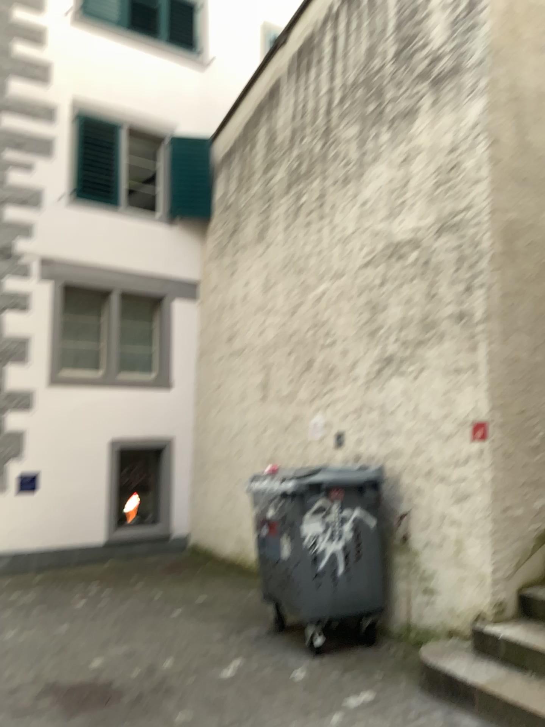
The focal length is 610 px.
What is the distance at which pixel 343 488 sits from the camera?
4.54 m

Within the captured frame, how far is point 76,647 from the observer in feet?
15.9

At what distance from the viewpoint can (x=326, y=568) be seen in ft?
14.5

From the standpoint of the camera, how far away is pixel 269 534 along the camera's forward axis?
4.88 meters

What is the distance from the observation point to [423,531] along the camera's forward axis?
4406 mm

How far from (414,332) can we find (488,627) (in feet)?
6.87

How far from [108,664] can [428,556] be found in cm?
245

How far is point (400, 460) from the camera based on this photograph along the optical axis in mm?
4734

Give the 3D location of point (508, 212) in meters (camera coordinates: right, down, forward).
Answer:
(1.62, -1.02, 4.21)

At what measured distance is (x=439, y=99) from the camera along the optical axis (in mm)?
4703

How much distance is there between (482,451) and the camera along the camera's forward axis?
402 cm

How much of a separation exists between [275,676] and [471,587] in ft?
4.63

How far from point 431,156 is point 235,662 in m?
4.03

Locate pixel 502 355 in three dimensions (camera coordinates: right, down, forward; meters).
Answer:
(1.51, -0.04, 4.03)

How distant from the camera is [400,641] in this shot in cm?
437

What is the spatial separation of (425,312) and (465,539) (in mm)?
1640

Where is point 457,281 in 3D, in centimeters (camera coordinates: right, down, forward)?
(131, -57, 434)
